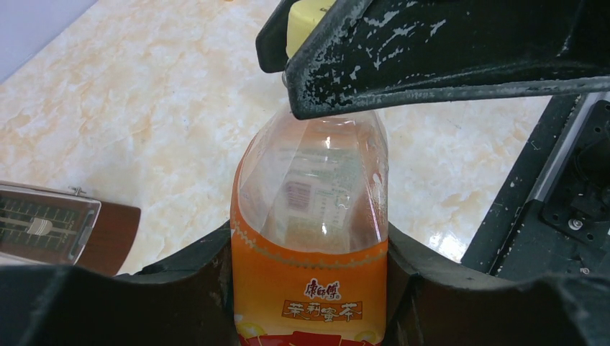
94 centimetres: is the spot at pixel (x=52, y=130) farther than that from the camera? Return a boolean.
false
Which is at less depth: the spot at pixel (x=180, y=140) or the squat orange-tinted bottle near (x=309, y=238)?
squat orange-tinted bottle near (x=309, y=238)
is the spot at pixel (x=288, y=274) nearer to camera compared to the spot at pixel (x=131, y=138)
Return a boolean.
true
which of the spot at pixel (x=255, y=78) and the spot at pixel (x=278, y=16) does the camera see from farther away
spot at pixel (x=255, y=78)
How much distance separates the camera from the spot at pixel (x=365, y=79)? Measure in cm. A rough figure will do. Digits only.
7
